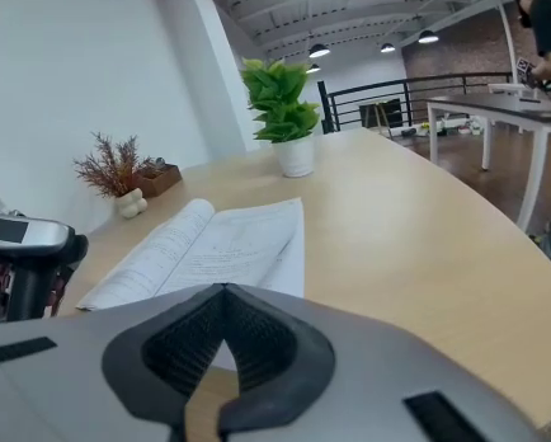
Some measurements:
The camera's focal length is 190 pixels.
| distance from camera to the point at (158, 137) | 83.4 cm. |
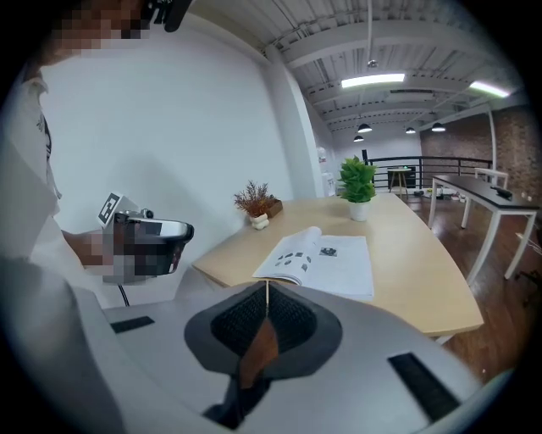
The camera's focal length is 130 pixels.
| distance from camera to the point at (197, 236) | 61.3 cm. |
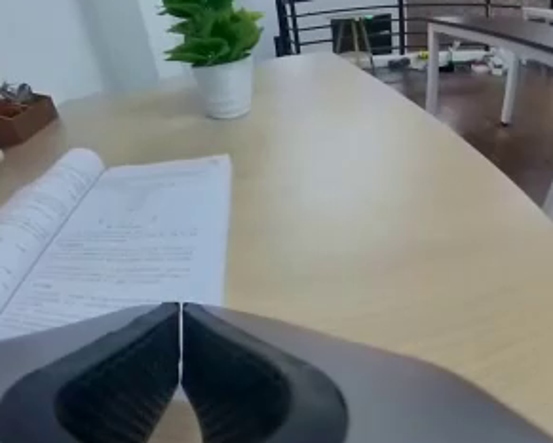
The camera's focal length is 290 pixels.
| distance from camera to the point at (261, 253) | 23.0 cm. |
